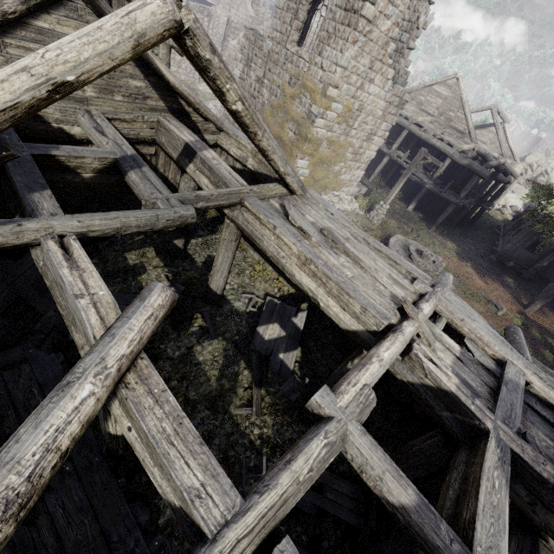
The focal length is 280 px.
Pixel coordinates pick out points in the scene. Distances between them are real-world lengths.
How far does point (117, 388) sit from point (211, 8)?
1562 inches

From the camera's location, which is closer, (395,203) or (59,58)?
(59,58)

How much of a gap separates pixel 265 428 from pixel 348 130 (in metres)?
14.5

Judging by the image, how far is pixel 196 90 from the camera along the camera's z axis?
25328 millimetres

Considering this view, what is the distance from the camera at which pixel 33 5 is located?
563 centimetres

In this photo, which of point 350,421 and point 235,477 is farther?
point 235,477

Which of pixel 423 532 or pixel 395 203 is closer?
pixel 423 532

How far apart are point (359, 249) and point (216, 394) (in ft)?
18.4

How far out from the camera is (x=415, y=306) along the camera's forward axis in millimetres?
5988

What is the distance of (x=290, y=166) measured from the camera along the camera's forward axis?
23.2 ft

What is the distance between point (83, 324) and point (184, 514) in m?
2.38

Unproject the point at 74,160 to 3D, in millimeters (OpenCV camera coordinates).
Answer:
(-4096, -2349, 5590)

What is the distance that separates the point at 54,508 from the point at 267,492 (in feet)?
12.6

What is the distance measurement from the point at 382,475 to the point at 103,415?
12.1 ft

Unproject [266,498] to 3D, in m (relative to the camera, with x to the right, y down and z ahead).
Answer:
(-0.10, 2.11, 2.65)

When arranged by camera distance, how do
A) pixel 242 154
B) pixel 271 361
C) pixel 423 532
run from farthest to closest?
pixel 242 154 > pixel 271 361 > pixel 423 532

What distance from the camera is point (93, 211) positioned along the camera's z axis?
9.51 meters

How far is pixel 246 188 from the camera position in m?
7.07

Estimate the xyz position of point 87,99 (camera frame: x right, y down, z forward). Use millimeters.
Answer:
(-4940, -4623, 7234)

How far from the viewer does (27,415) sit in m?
4.85

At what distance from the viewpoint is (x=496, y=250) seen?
67.7 ft

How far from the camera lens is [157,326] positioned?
3451 mm

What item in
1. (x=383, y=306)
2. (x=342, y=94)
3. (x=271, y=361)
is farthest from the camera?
(x=342, y=94)
